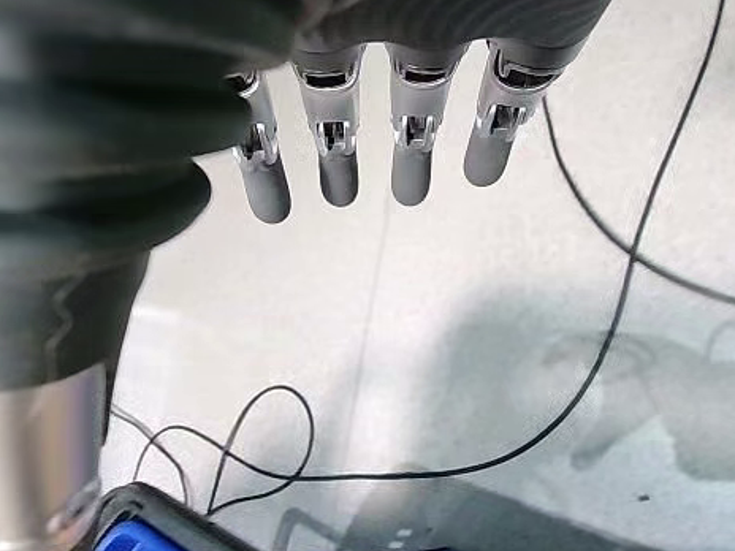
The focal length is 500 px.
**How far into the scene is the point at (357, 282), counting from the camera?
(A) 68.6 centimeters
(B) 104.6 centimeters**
(A) 68.6 centimeters

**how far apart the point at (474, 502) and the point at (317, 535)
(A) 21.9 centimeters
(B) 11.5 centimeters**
(A) 21.9 centimeters

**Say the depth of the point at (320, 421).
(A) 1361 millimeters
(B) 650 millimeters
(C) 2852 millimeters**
(B) 650 millimeters

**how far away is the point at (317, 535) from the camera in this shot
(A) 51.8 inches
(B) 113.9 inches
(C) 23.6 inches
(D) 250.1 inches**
(C) 23.6 inches

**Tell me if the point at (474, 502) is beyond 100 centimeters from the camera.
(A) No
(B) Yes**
(A) No

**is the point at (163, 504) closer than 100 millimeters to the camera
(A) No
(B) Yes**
(A) No

